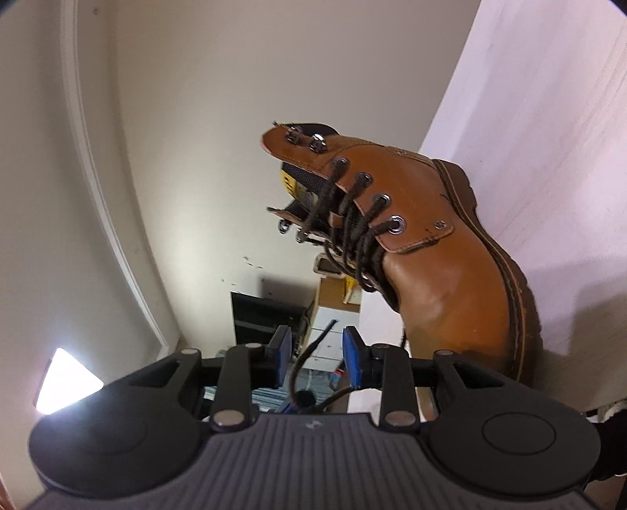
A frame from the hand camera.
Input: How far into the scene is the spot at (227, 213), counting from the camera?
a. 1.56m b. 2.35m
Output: b.
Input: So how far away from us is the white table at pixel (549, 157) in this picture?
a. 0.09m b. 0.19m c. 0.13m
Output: c.
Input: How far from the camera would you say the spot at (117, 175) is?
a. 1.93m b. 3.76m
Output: a.
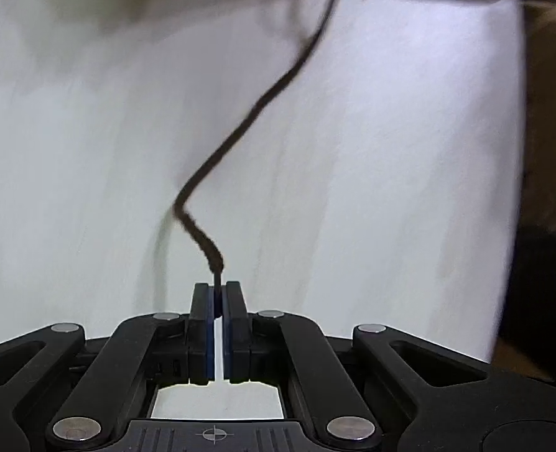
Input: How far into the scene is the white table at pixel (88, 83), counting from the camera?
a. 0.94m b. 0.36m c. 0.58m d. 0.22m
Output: d.
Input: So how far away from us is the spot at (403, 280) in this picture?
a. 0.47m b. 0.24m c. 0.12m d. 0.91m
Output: b.
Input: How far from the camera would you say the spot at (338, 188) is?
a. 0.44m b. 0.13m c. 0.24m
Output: c.
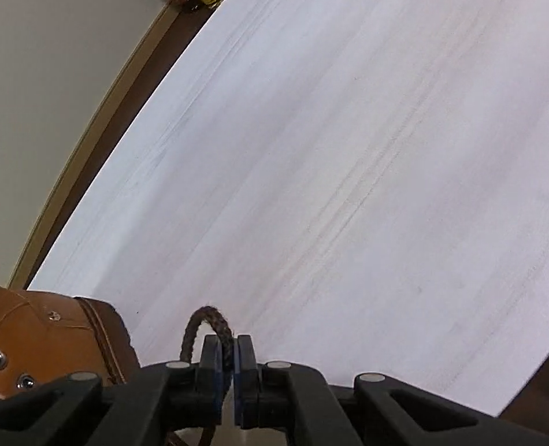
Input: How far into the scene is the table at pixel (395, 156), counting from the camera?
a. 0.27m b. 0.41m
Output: a.
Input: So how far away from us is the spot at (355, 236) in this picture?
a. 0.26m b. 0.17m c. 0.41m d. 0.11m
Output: a.
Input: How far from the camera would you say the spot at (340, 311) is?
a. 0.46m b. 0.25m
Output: b.
